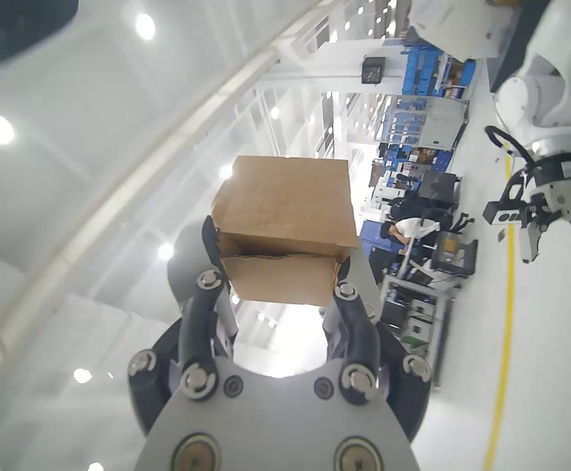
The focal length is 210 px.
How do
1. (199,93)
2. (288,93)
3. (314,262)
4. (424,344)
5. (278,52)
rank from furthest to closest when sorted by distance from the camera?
(288,93) > (278,52) > (199,93) > (424,344) > (314,262)

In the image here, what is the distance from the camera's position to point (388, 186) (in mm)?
4849

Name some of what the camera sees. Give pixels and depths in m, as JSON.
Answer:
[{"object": "carton", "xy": [285, 222], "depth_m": 0.109}]

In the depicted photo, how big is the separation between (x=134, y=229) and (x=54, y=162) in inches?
79.98

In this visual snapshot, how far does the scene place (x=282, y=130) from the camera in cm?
762.1

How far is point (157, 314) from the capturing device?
527.2cm

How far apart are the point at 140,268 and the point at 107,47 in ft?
15.153

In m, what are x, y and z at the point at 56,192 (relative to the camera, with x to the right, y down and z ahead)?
(-4.732, -0.982, 4.233)

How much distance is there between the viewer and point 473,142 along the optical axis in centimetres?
385.6

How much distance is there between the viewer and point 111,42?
12.402ft

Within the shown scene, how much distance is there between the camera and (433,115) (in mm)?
4916

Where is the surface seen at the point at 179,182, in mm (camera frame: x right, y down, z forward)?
(-2717, -1544, 5780)

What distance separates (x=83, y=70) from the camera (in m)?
3.695

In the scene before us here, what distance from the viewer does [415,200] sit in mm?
3853

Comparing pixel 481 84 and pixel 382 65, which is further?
pixel 382 65

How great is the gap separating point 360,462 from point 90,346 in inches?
228.53

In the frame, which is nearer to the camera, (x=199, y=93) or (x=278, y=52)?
(x=199, y=93)

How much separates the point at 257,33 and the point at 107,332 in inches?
336.69
